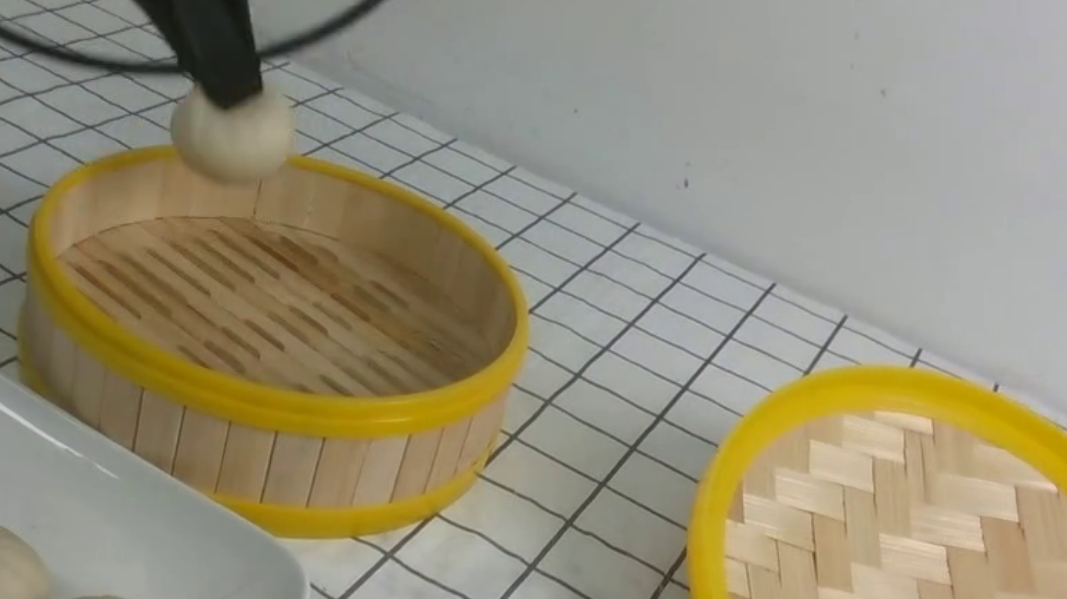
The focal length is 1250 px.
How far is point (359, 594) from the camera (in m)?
0.482
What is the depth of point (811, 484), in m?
0.517
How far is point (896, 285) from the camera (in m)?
0.774
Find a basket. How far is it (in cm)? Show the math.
Location: (277, 320)
Edges: (48, 194), (490, 448)
Size in pixels = √((490 − 48)² + (448 − 194)²) = 510 px
Actual size ≈ 22.4 cm
Distance from the camera = focal length × actual size ÷ size in pixels = 1250 × 22.4 ÷ 510 = 54.9 cm
